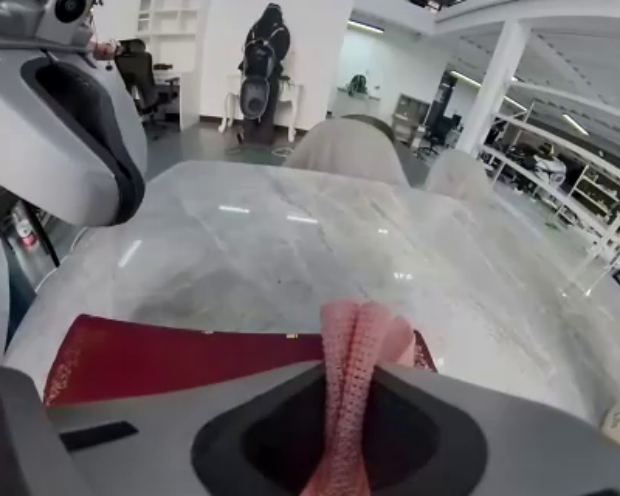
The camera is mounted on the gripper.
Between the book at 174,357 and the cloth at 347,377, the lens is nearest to the cloth.
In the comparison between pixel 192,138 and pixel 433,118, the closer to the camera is pixel 192,138.
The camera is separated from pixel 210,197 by 316 mm.
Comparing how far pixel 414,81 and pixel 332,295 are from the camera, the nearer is pixel 332,295.
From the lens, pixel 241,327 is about 180 mm away.
